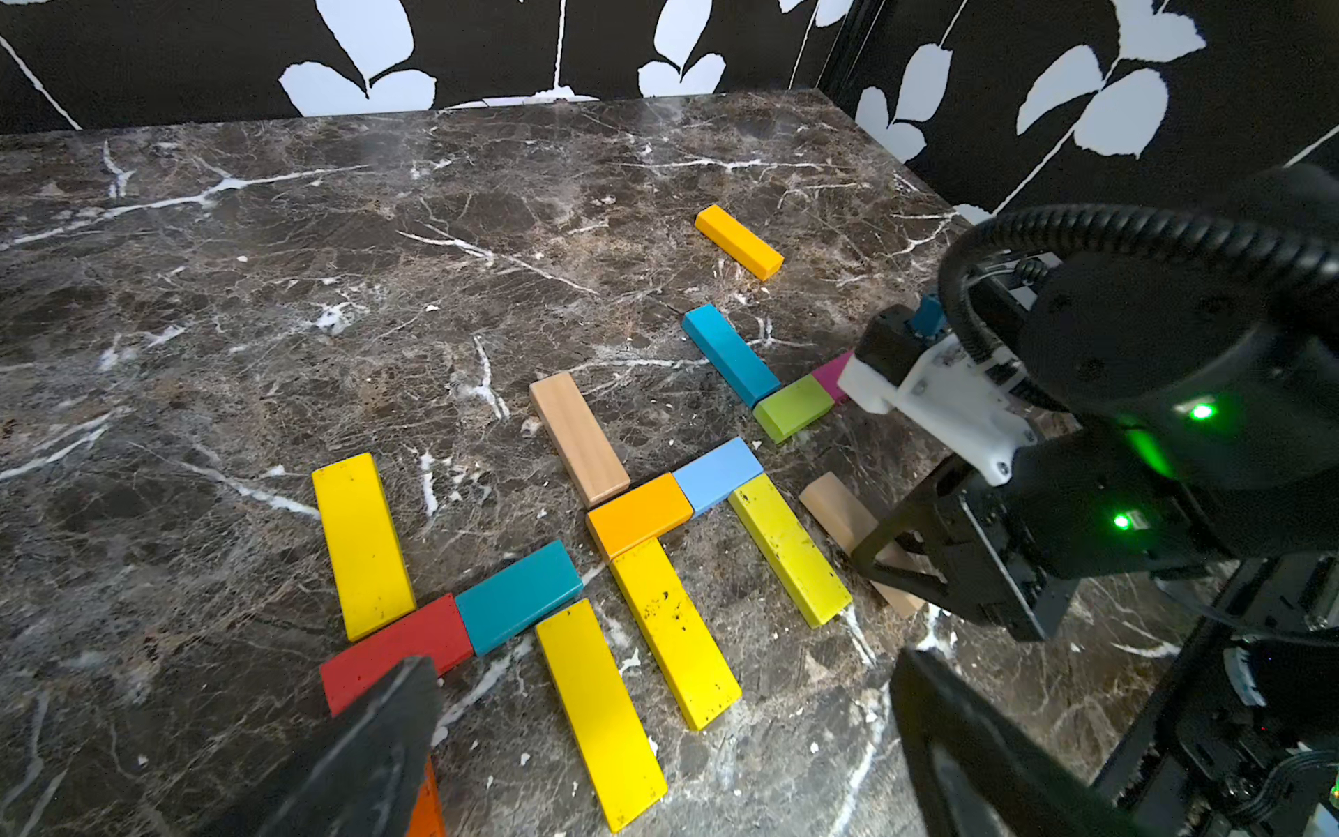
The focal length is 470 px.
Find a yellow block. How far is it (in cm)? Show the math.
Pixel: (601, 716)
Endpoints: (572, 727), (632, 703)
Size in the image = √((632 - 572)² + (727 - 703)²) = 65 px
True size ≈ 3.0 cm
Distance from the camera = focal length · true size / size in the image = 470 · 3.0 / 65 = 21.7 cm
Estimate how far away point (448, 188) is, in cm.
42.5
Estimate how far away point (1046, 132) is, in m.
0.57
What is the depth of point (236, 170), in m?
0.38
